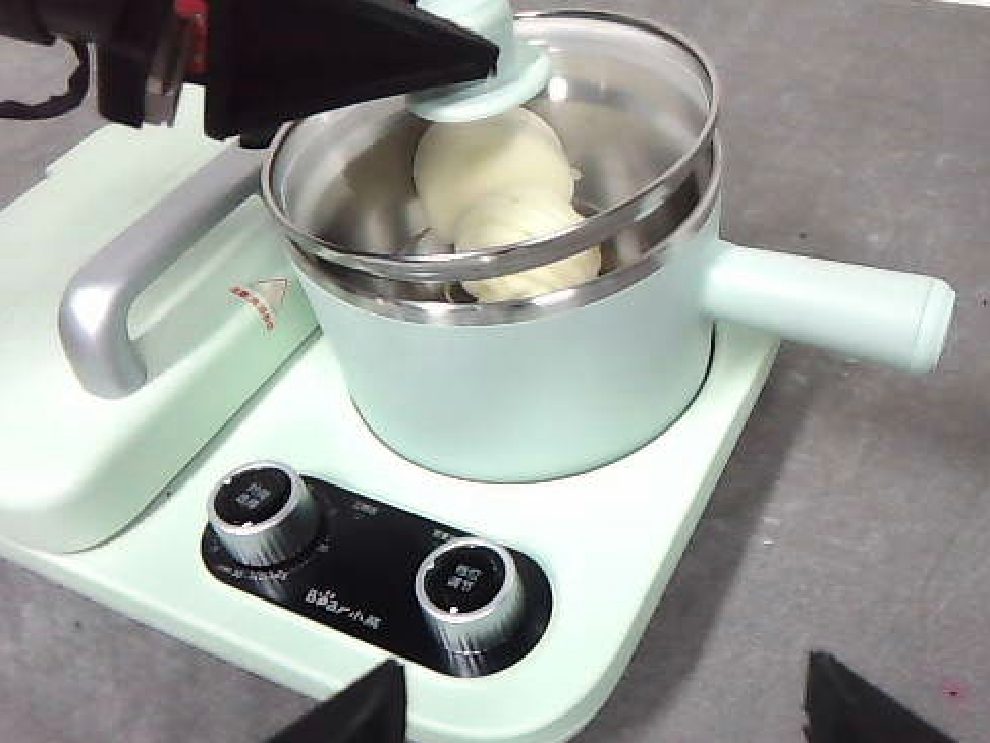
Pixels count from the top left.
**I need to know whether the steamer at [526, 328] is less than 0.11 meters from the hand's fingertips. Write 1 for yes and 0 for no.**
0

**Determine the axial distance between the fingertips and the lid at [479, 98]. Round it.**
about 0.21 meters

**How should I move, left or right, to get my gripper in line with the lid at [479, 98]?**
left

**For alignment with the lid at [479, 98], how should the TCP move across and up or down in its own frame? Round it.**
left by 0.04 meters / up by 0.08 meters

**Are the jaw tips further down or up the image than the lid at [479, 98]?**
down

